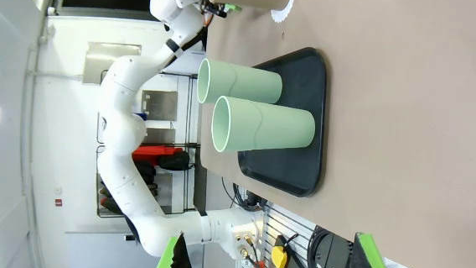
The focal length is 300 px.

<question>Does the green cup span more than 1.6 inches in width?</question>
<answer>Yes.</answer>
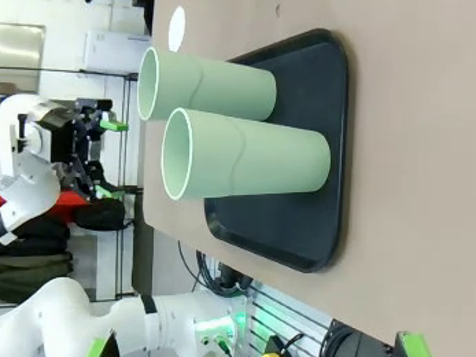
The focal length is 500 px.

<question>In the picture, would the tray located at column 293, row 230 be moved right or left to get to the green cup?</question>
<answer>Left.</answer>
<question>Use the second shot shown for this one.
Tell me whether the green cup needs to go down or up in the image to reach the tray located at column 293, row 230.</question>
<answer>Down.</answer>
